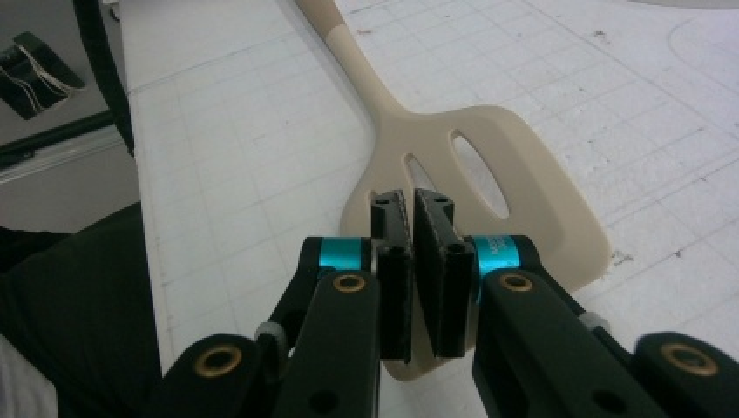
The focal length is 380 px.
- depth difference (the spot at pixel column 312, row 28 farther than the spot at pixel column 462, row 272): 17.1cm
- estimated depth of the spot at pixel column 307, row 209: 16.4cm
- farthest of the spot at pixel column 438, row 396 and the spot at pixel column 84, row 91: the spot at pixel column 84, row 91
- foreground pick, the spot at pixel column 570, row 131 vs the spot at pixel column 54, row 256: the spot at pixel column 570, row 131
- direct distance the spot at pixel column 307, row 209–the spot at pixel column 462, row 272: 9.9cm
